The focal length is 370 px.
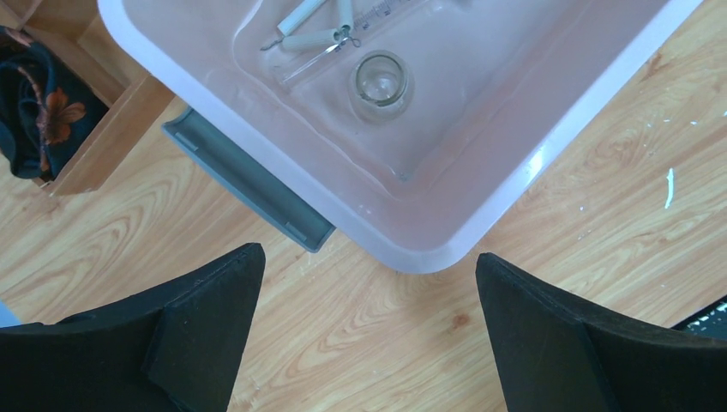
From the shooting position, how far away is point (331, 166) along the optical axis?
21.8cm

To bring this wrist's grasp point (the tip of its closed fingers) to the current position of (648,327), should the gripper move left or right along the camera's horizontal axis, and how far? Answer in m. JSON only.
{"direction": "right", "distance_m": 0.061}

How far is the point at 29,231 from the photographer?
34.1 cm

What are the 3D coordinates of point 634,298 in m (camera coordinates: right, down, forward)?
(0.235, 0.078, 0.324)

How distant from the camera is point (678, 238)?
1.030 ft

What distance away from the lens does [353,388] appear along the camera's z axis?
0.353 metres

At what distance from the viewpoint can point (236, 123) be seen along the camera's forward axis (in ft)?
0.561

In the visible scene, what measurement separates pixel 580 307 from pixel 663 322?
1.069 feet

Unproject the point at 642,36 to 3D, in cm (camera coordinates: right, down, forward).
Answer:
(11.7, -7.4, 15.7)

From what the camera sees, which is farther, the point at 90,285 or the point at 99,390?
the point at 90,285

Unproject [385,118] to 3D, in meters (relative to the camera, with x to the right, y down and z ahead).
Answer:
(0.013, -0.075, 0.306)

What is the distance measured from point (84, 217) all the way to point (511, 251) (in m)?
0.387

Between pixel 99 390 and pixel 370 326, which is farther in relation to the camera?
pixel 370 326

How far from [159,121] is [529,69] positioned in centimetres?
30.7

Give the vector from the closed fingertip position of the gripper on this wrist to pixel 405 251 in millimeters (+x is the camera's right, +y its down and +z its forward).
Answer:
(18, 1, 29)

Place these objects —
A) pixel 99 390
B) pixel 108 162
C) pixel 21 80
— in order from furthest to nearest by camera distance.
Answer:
pixel 108 162 > pixel 21 80 > pixel 99 390

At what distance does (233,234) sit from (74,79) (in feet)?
0.526

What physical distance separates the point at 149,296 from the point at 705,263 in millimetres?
413

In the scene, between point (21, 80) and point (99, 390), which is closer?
point (99, 390)

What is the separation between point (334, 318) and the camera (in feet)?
1.121

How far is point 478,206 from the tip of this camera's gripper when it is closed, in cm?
6.1

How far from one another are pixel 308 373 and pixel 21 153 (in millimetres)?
291

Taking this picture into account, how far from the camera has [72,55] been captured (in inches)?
10.98

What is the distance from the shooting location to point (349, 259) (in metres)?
0.331

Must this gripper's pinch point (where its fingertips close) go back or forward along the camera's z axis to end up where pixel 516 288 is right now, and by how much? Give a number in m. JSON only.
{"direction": "back", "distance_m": 0.042}

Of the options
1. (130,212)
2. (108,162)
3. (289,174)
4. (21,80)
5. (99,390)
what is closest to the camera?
(99,390)

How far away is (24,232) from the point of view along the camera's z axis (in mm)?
341
